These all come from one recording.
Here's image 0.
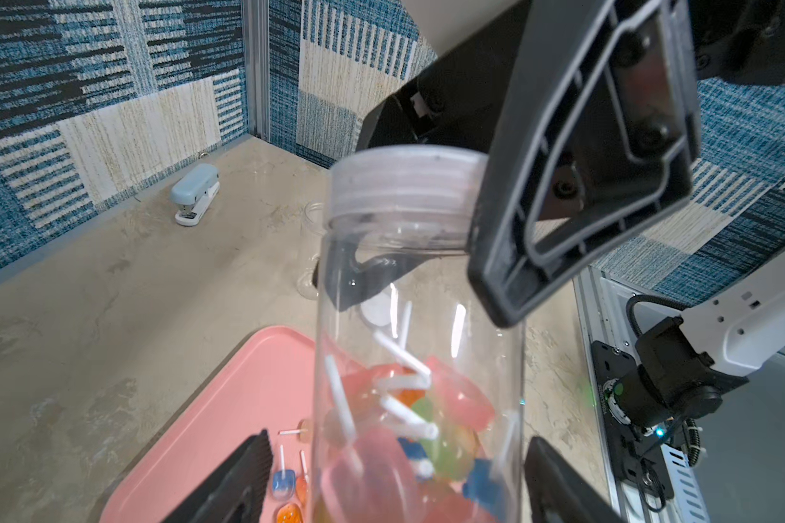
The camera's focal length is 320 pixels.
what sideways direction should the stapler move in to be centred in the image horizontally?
Right
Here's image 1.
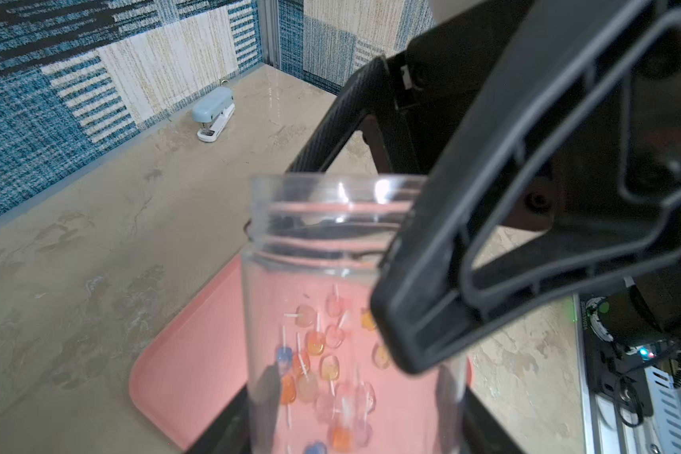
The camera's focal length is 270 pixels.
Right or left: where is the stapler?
Left
